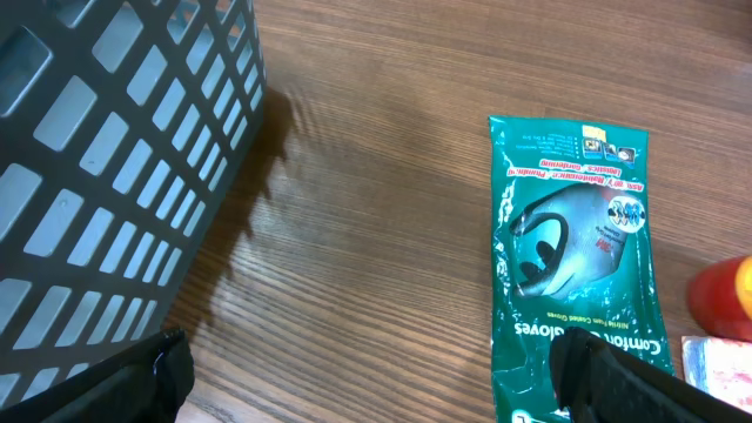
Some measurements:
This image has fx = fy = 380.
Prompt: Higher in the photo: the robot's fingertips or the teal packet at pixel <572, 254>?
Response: the teal packet at pixel <572, 254>

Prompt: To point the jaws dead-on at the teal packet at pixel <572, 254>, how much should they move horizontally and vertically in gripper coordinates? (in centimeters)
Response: 15.4 cm right; 8.8 cm down

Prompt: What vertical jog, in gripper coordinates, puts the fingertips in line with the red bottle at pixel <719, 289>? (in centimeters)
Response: 9.1 cm down

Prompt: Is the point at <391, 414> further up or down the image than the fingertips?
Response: down

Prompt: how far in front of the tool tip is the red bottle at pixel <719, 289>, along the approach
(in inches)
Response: 5.6 in

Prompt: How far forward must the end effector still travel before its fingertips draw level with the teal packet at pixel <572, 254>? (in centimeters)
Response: 18.3 cm

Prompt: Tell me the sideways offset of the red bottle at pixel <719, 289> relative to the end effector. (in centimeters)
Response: 23.9 cm right

